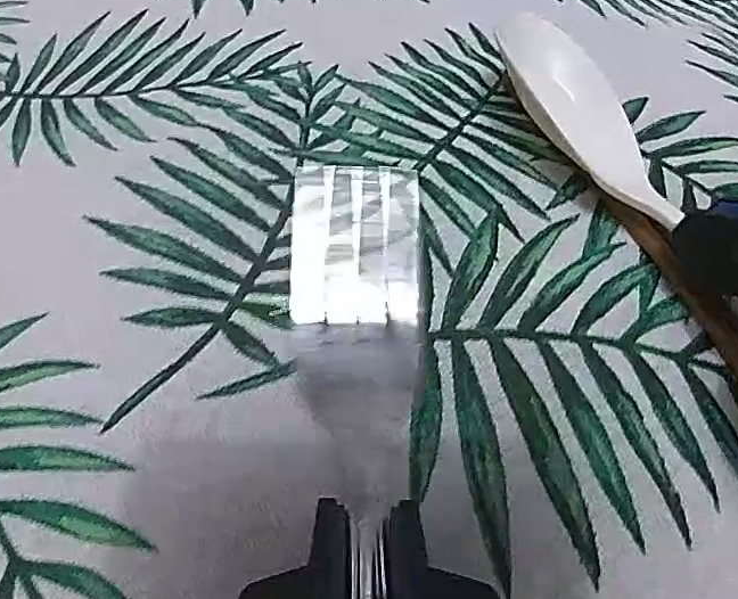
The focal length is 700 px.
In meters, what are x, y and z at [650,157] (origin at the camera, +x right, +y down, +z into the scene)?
(0.085, -0.044, 0.198)

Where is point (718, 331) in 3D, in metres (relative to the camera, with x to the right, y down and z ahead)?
(0.087, 0.007, 0.159)

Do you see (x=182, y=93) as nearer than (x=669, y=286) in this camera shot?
No

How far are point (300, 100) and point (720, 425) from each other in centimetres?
14.6

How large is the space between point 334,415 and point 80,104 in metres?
0.13

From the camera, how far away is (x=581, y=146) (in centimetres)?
17.3

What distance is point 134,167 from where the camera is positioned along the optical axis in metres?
0.18

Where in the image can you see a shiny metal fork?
(357,257)

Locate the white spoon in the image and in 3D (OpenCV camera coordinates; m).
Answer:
(571, 109), at (0.053, -0.051, 0.175)

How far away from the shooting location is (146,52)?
217 millimetres

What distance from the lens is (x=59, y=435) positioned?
5.43 inches

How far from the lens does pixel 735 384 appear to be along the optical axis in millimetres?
153

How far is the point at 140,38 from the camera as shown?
22.2 centimetres

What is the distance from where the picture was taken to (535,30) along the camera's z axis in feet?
0.60

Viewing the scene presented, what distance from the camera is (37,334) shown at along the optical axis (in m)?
0.15

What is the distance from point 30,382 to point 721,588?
15.8 centimetres

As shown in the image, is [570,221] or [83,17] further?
[83,17]

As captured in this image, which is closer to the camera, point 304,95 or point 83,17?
point 304,95

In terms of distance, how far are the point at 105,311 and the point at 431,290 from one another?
7.7cm
